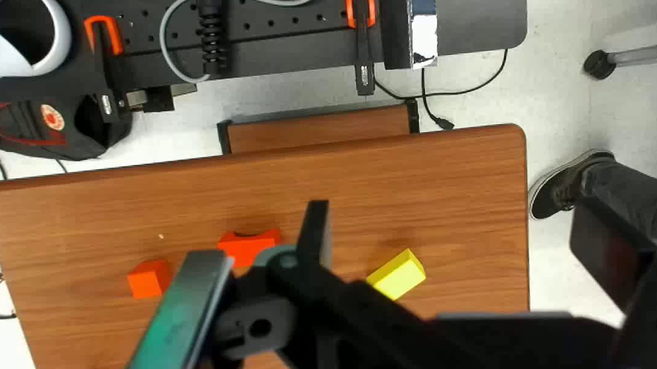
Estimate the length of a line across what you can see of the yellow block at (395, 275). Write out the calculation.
True span ≈ 3.8 cm
Edge pixels: (387, 263), (407, 292)
Apparent span = √((407 - 387)² + (292 - 263)²) = 35 px
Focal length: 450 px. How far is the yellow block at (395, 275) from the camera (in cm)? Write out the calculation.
Distance from the camera = focal length · true span / apparent span = 450 · 3.8 / 35 = 48.9 cm
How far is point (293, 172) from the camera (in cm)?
47.6
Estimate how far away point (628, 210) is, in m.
0.89
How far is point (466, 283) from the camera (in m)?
0.52
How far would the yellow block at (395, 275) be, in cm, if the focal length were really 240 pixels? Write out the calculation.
Distance from the camera = focal length · true span / apparent span = 240 · 3.8 / 35 = 26.1 cm
